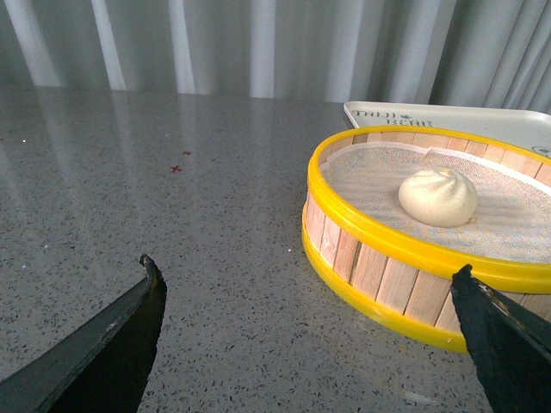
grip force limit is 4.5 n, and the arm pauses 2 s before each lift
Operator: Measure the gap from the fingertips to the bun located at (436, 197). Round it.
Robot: around 20 centimeters
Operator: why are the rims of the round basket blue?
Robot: they're not blue, the basket's rims are yellow.
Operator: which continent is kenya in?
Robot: africa
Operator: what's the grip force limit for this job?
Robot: 4.5 n
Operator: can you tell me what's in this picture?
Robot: a pale bun sits in a round wooden steamer basket with yellow rims on a speckled grey table, with a whitish tray behind it and dark gripper fingers at the edges.
